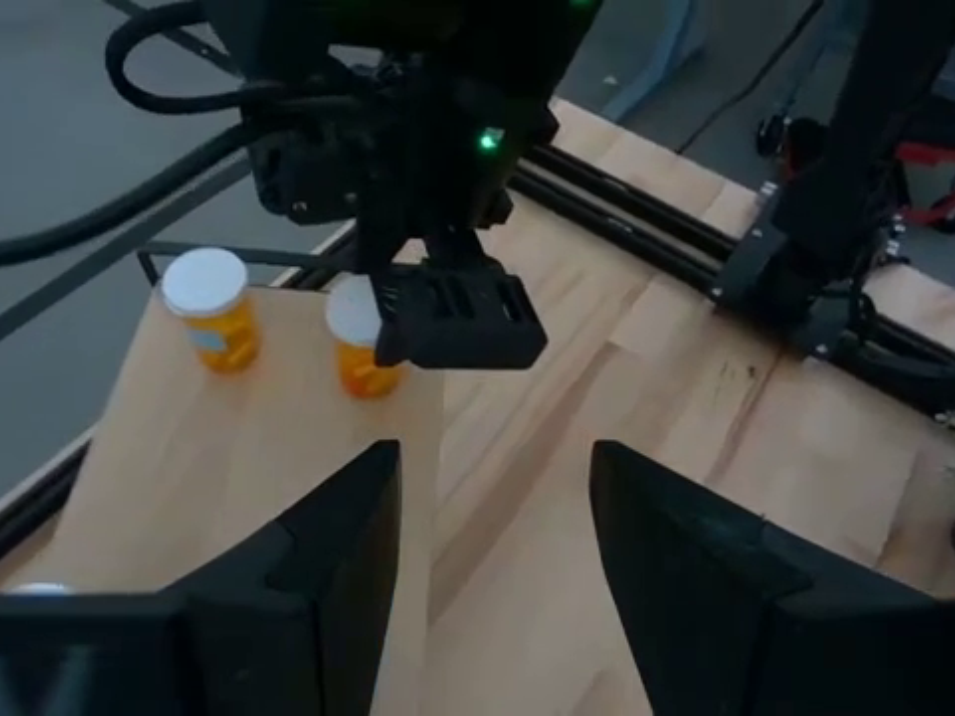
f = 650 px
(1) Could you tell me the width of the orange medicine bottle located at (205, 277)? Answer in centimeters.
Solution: Approximately 3.6 cm.
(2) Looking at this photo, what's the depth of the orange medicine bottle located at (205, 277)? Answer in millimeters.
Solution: Somewhere near 348 mm.
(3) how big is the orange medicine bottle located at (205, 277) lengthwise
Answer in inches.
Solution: 2.9 in or so.
